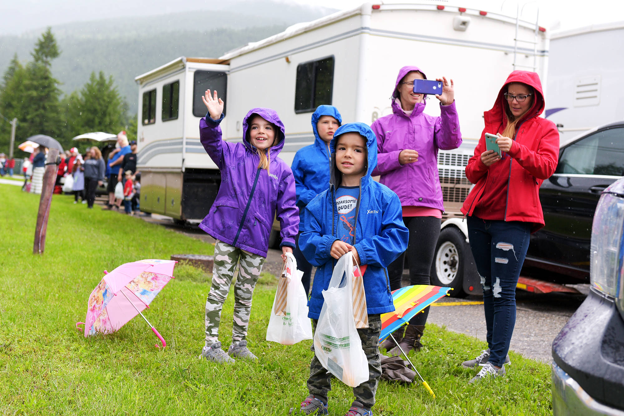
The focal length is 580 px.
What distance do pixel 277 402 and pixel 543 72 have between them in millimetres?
6540

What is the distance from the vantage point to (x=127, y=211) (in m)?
16.5

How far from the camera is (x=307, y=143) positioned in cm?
856

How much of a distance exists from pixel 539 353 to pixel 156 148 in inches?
413

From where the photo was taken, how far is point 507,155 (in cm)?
366

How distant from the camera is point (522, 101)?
3598mm

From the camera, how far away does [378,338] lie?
295 cm

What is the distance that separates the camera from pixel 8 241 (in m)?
8.13

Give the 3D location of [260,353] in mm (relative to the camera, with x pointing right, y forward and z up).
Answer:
(-353, 4020, -1006)

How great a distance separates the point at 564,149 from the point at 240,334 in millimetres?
4027

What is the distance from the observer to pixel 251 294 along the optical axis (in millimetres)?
3988

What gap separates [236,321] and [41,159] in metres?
18.3

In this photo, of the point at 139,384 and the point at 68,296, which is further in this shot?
the point at 68,296

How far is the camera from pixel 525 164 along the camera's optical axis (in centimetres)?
338

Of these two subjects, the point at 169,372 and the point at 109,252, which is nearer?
the point at 169,372

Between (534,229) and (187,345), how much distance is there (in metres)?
2.44

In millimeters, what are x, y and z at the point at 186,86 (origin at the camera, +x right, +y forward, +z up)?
(-2462, 11414, 2386)

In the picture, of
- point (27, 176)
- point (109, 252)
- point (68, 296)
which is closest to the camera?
point (68, 296)

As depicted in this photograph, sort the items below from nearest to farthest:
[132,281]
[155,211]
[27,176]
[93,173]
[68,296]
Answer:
1. [132,281]
2. [68,296]
3. [155,211]
4. [93,173]
5. [27,176]

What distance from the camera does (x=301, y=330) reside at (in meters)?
3.36

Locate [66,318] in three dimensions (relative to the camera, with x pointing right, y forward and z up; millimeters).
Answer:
(-1863, 4402, -840)

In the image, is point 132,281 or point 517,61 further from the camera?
point 517,61

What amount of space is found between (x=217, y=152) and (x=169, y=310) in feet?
5.74
